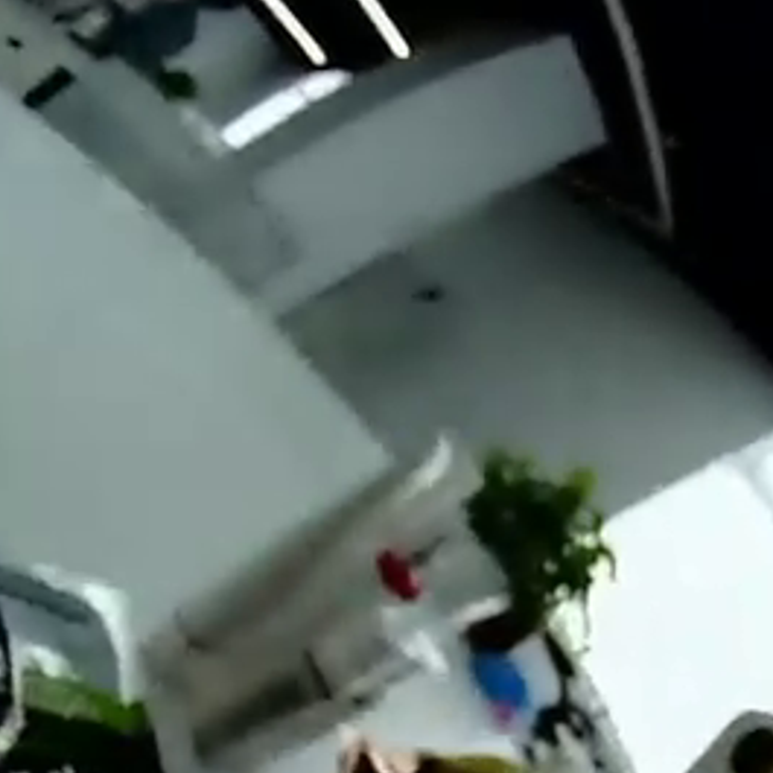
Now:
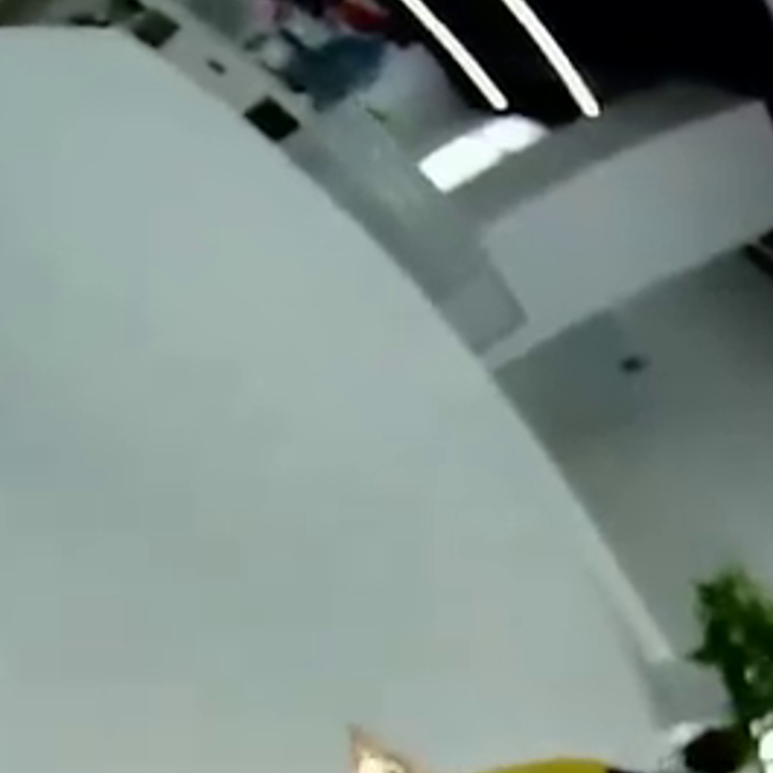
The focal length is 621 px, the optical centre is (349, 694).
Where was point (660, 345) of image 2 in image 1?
[458, 274]
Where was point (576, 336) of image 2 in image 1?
[374, 274]
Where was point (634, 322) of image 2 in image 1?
[429, 254]
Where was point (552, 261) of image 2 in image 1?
[341, 201]
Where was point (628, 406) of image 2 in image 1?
[426, 335]
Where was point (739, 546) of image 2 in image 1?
[544, 456]
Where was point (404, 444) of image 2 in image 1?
[46, 331]
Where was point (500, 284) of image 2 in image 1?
[276, 224]
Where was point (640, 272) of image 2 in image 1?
[432, 205]
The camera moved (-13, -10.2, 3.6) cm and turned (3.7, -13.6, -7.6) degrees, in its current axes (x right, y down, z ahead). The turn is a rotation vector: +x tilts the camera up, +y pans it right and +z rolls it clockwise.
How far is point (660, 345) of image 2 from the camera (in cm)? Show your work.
In image 1: (458, 274)
Lens distortion: too large to triangulate
Depth by eye ≈ 255.2 cm
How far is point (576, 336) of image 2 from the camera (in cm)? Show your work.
In image 1: (374, 274)
Lens distortion: too large to triangulate
Depth by eye ≈ 284.9 cm
